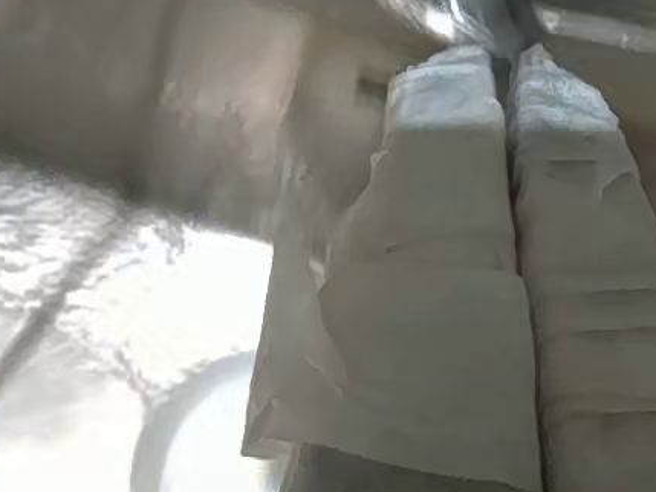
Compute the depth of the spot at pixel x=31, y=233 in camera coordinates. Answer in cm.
It's about 48.5 cm away.
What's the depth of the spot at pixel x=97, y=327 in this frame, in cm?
It's 48.0 cm away.
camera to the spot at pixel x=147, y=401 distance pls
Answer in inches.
Estimated at 18.6 in.
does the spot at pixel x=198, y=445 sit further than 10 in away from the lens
yes
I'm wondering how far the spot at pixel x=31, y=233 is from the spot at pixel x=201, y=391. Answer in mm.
Roughly 112 mm.
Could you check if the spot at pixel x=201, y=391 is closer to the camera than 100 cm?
yes
